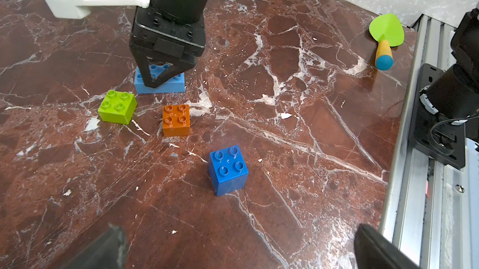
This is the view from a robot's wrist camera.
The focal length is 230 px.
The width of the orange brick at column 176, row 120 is 0.03 m.
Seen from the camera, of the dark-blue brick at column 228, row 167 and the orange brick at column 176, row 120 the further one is the orange brick.
